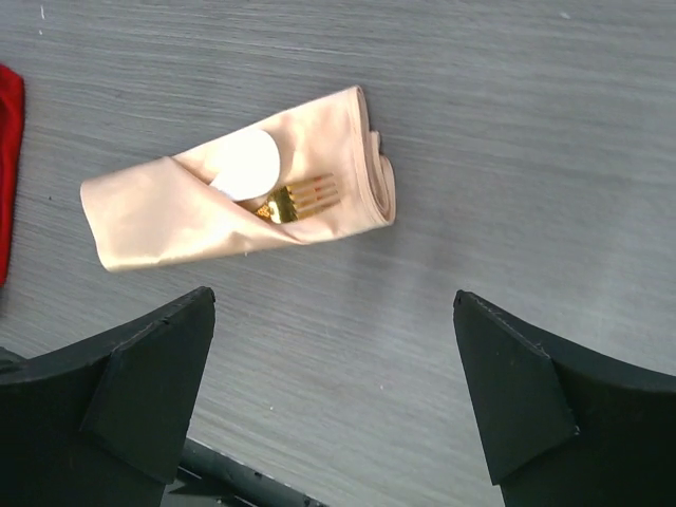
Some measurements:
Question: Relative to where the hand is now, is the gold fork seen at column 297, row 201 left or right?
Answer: Left

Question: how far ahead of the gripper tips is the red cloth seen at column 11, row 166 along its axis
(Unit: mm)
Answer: 234 millimetres

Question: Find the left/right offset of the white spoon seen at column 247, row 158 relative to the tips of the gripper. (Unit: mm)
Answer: 65 millimetres left

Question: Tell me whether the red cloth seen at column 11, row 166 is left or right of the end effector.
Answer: Left

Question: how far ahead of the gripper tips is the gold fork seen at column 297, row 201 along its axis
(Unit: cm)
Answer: 13.4 centimetres

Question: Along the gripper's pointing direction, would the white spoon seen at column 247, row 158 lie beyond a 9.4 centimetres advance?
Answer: Yes

